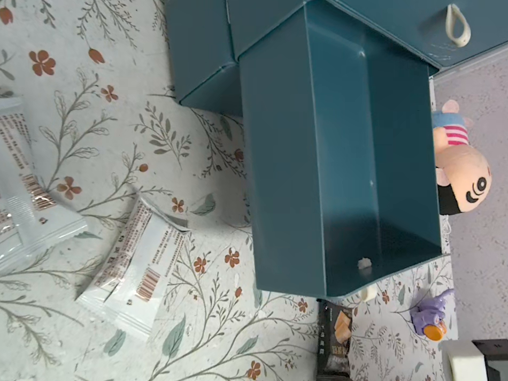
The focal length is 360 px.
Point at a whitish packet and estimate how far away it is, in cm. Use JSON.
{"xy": [125, 290], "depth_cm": 23.5}
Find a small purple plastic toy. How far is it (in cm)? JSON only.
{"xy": [428, 310], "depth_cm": 53.3}
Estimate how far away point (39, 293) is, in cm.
21.5
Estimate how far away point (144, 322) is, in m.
0.247
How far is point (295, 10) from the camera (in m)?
0.204
